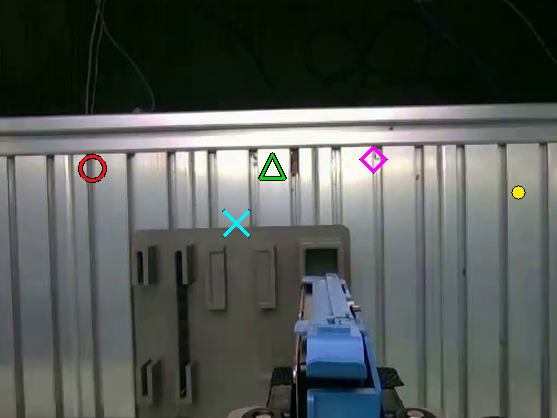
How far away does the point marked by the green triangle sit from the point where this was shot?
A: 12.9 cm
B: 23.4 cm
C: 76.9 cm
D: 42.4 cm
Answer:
D
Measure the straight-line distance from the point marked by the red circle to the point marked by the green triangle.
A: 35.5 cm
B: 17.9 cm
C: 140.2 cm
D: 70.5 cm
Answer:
B
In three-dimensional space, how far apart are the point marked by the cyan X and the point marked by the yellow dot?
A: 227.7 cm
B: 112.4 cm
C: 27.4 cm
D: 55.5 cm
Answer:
C
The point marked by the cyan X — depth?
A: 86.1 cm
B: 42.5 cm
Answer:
B
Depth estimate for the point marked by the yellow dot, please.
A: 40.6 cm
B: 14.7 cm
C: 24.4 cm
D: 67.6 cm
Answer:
A
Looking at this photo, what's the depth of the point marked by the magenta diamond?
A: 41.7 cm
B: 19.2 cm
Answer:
A
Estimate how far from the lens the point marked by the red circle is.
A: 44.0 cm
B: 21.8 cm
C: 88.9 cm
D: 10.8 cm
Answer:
A
